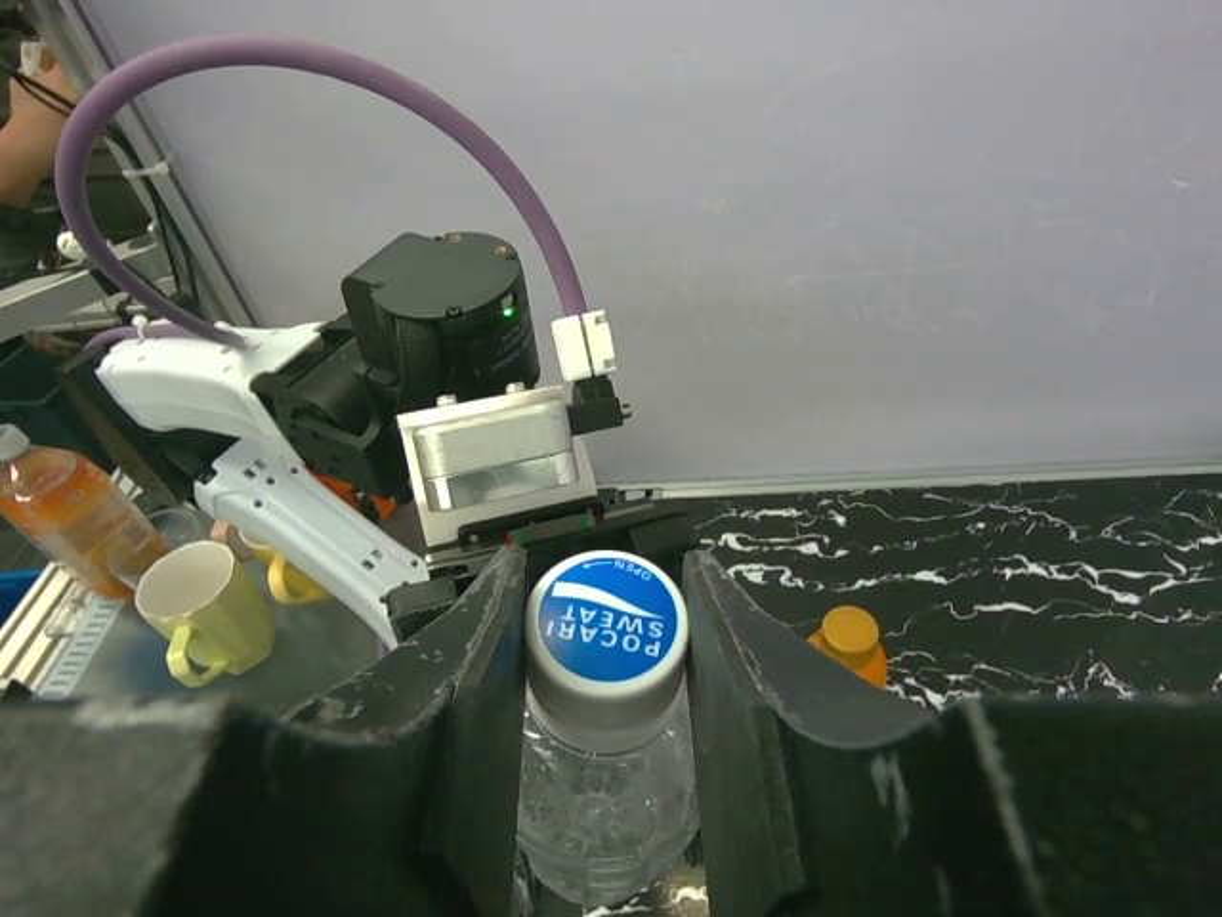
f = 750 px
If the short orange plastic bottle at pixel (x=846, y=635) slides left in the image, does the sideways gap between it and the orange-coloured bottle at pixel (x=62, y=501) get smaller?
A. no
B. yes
B
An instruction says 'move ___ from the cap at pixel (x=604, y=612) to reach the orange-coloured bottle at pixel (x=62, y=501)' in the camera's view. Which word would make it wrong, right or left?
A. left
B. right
B
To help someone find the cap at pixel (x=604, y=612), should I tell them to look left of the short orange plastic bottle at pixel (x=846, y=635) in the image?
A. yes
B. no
A
